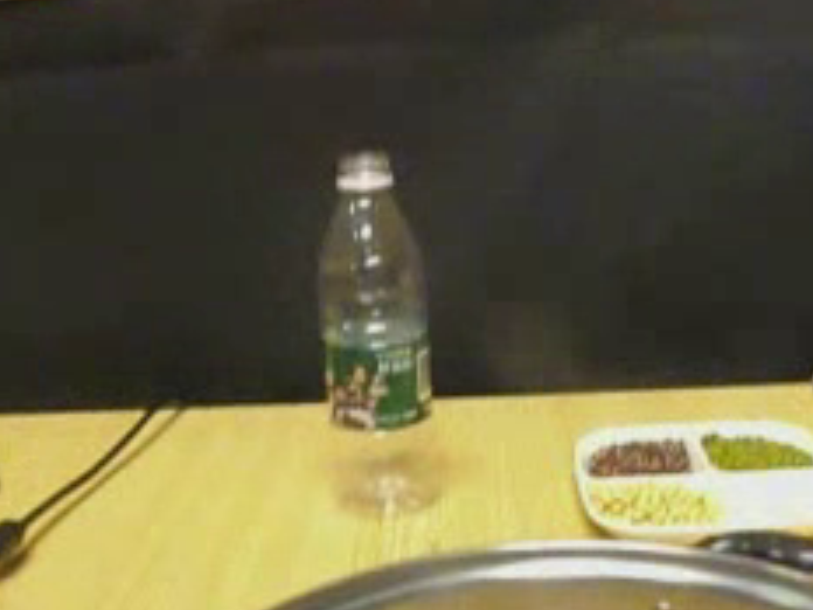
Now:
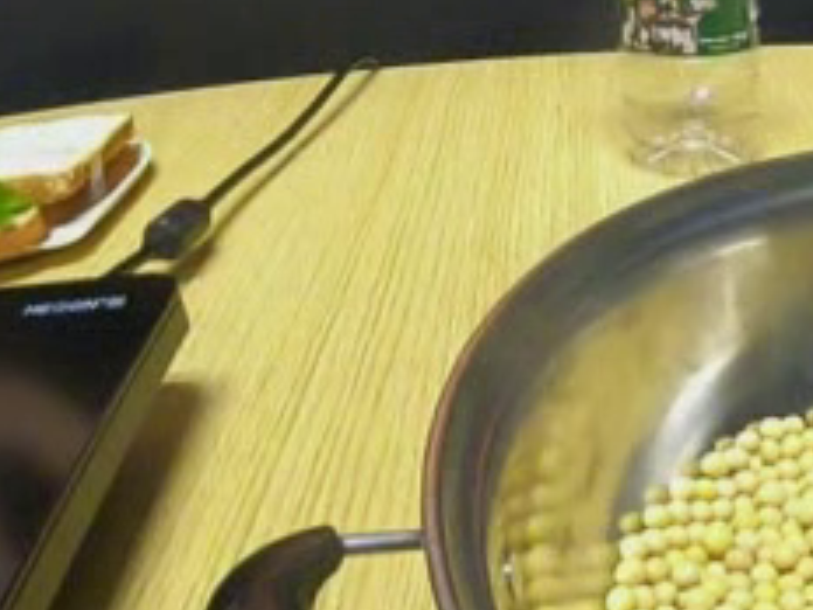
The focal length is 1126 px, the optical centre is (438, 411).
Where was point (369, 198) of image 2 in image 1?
[143, 524]
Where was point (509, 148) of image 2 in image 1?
[255, 488]
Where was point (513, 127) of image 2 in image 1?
[262, 471]
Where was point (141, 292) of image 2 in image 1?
out of view
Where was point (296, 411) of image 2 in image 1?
out of view
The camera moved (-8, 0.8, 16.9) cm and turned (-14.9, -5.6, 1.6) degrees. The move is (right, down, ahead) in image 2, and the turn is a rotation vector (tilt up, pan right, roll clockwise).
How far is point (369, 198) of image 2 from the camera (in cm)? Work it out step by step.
Match in image 1: (143, 524)
Lens distortion: too large to triangulate
Estimated depth ≈ 48.1 cm
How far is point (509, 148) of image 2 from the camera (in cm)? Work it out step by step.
Match in image 1: (255, 488)
Lens distortion: too large to triangulate
Estimated depth ≈ 51.1 cm
